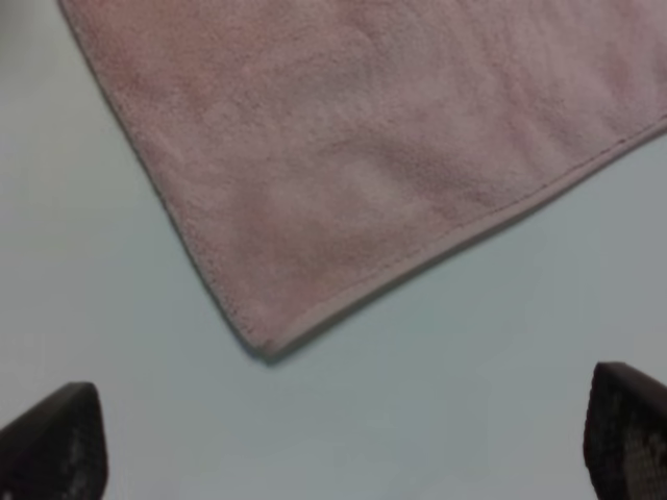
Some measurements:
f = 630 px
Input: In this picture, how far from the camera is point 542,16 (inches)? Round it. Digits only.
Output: 11
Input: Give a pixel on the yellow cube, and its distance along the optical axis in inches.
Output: not in view
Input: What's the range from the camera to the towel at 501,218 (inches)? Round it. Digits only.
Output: 11
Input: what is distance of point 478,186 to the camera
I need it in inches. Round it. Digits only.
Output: 11
